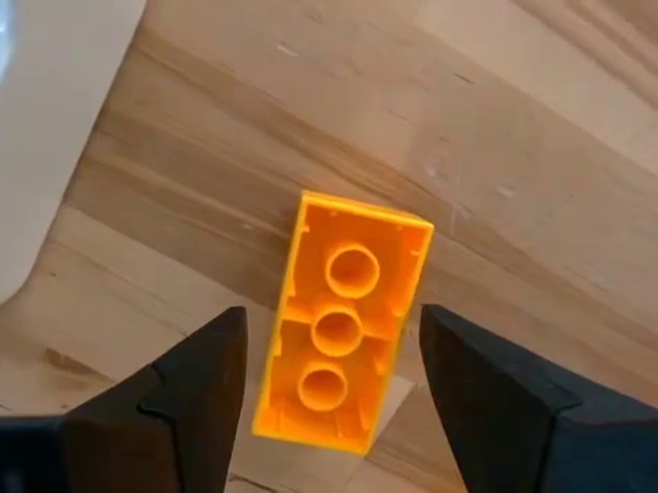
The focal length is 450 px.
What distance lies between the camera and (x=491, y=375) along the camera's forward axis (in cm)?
7.6

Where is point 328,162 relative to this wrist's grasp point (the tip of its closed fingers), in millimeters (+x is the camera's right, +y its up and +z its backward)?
(-2, 42, -15)

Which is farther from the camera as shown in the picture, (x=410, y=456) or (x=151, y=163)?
(x=410, y=456)

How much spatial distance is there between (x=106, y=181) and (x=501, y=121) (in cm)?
11.1

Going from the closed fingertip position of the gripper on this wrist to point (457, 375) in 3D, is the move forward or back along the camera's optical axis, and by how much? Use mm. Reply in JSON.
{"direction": "back", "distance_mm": 22}

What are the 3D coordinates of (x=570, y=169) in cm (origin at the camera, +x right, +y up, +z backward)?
(6.8, 2.2, -13.1)

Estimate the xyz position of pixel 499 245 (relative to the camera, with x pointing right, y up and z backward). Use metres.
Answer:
(0.049, 0.000, -0.134)

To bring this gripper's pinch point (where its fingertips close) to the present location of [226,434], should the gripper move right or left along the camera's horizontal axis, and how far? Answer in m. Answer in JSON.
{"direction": "left", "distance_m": 0.021}

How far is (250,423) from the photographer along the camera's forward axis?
0.140m

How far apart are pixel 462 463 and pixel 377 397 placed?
0.104ft

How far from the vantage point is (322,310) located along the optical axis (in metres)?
0.110

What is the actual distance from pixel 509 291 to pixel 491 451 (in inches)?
2.73

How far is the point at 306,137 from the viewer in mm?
123

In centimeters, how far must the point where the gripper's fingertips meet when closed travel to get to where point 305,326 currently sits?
0.9

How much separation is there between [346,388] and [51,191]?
0.097 metres

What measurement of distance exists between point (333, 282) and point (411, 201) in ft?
0.120

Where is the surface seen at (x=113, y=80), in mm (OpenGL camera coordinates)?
(-58, 45, -115)

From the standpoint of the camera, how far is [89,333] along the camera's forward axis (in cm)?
12.9

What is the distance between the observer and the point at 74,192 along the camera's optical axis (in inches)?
4.72

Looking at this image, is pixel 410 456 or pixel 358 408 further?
pixel 410 456

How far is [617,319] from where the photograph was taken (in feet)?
0.465

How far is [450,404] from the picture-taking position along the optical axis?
91 mm

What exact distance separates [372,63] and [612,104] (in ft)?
0.221

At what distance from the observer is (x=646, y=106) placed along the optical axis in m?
0.129
